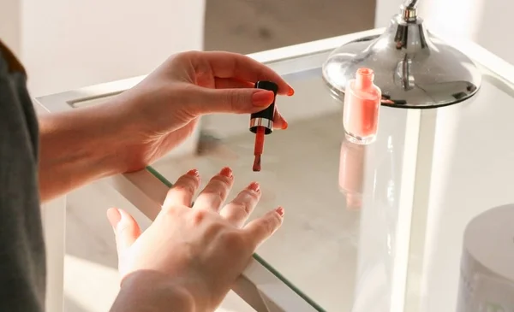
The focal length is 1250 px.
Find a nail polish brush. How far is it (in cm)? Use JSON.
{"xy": [262, 122], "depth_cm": 88.4}
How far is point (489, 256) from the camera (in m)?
0.680
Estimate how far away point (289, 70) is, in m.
1.012
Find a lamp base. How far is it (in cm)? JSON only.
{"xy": [405, 67], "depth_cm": 93.8}
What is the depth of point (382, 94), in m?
0.927
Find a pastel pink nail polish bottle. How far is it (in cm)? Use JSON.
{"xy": [361, 108], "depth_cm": 91.0}
